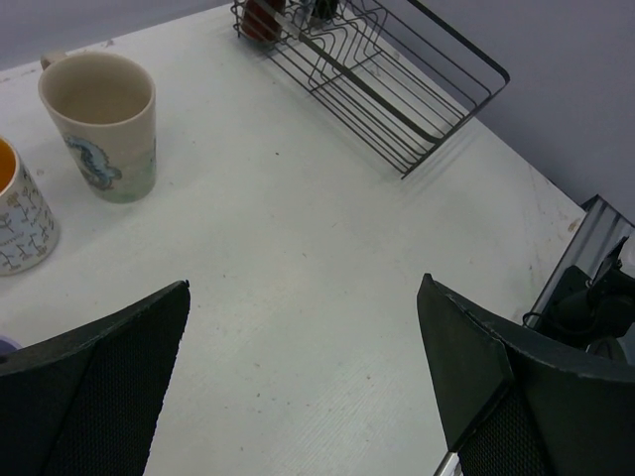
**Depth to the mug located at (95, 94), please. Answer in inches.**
14.8

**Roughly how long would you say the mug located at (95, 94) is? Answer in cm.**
14.6

